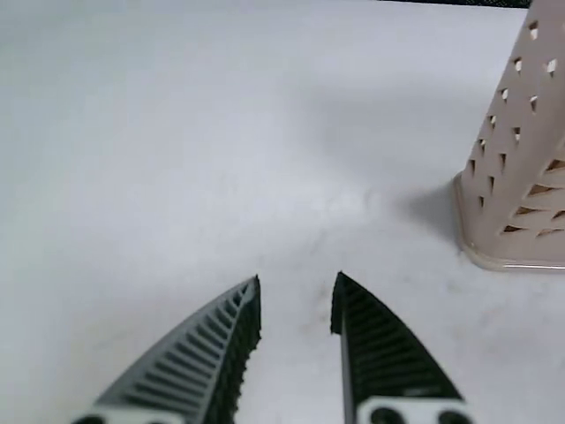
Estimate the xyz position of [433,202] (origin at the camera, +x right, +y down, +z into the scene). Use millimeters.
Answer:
(93, -6, 246)

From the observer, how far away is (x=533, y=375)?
0.184 meters

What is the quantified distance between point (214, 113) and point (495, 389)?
253 millimetres

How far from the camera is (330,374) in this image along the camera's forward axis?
7.52 inches

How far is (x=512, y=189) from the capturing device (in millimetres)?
179

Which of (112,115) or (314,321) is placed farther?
(112,115)

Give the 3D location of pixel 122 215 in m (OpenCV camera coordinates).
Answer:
(-0.103, 0.002, 0.256)

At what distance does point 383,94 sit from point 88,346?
262mm

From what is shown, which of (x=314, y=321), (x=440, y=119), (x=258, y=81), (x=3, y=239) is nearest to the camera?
(x=314, y=321)

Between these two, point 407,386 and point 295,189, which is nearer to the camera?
point 407,386

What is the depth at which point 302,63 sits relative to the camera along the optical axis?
344 millimetres

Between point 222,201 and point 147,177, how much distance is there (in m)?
0.059

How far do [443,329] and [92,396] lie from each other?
17.5 centimetres

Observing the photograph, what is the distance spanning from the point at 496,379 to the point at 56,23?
49.3 cm

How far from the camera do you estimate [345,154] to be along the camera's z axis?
0.904 feet

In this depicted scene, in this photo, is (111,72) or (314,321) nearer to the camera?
(314,321)

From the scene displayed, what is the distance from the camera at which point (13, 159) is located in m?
0.295

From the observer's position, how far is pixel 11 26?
42.4cm

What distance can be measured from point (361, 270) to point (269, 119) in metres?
0.141

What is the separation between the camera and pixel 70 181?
0.910 ft

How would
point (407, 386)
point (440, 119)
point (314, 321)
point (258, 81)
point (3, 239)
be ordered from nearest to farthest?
point (407, 386) → point (314, 321) → point (3, 239) → point (440, 119) → point (258, 81)

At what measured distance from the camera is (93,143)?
299 millimetres

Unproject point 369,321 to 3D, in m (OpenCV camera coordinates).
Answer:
(0.023, 0.029, 0.106)
